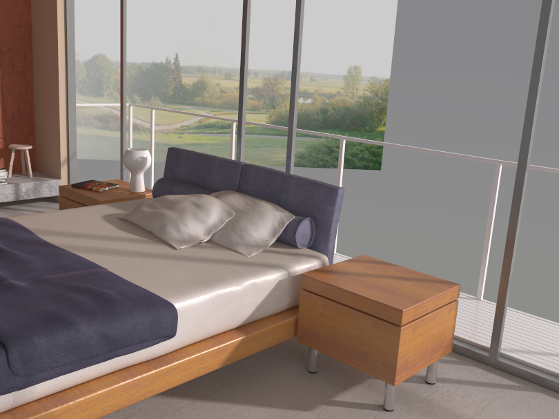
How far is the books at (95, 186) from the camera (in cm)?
500.6
